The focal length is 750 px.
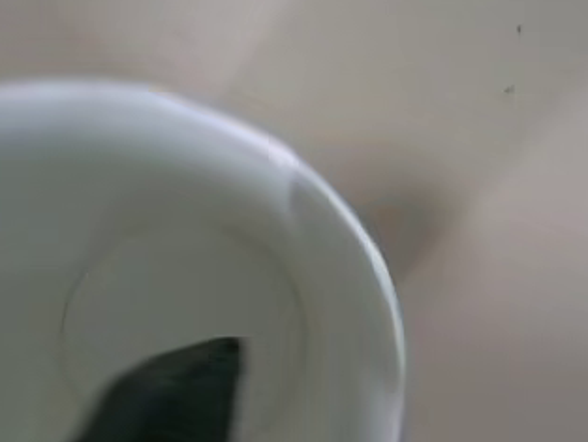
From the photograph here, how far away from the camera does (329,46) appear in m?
0.180

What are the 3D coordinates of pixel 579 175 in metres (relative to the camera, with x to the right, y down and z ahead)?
(0.071, -0.012, 0.180)

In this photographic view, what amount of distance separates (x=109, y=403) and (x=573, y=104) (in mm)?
144

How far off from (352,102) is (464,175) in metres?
0.032

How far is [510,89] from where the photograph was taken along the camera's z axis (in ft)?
0.593

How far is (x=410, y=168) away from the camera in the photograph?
18.0cm

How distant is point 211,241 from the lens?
6.64 inches

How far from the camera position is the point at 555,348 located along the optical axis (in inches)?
6.98

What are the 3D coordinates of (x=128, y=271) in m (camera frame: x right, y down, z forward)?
(-0.036, 0.012, 0.168)

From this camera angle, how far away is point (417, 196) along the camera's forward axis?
0.179 m

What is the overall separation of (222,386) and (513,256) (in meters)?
0.107

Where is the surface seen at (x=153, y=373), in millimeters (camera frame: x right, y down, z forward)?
(-16, 17, 84)

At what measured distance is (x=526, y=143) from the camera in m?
0.180

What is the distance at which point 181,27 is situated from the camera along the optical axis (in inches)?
7.06

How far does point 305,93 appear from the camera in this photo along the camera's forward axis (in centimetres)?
18.0
